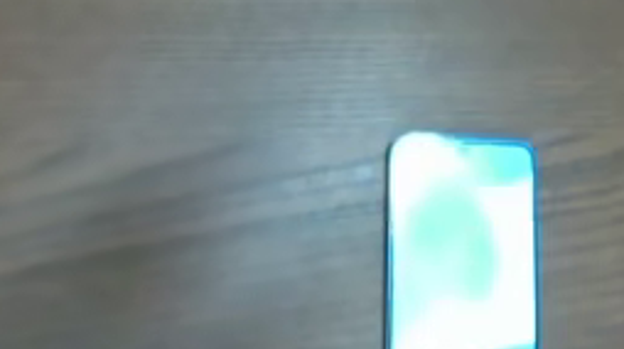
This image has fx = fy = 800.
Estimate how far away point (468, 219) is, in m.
0.398
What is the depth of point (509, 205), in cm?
40.1
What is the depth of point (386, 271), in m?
0.394
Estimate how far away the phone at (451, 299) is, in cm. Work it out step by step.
Actual size ~ 7.6 cm
Endpoints: (386, 299), (539, 299)
Size in pixels = 539 - 386 = 153 px
Distance from the camera = focal length * actual size / size in pixels = 800 * 7.6 / 153 = 39.7 cm
